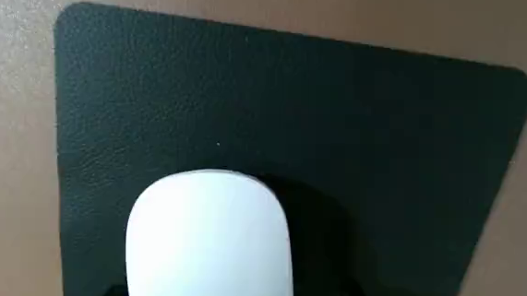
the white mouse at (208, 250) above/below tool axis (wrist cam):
Up 3.1cm.
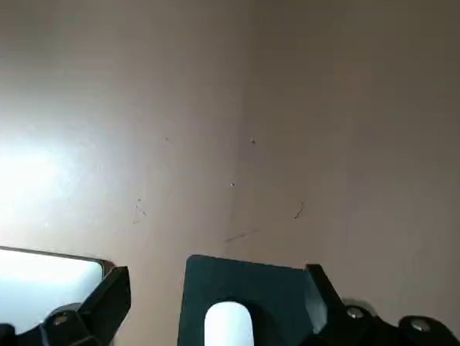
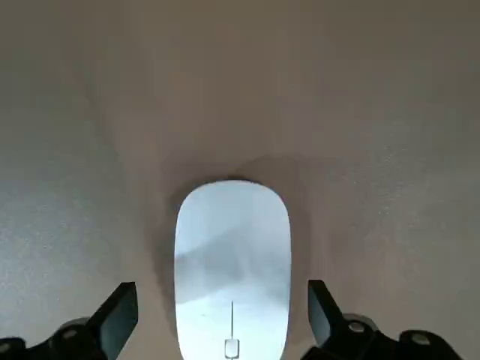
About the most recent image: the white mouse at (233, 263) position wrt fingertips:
Right 0.5cm, up 1.6cm and back 1.3cm.
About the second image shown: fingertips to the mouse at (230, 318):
22.1cm.
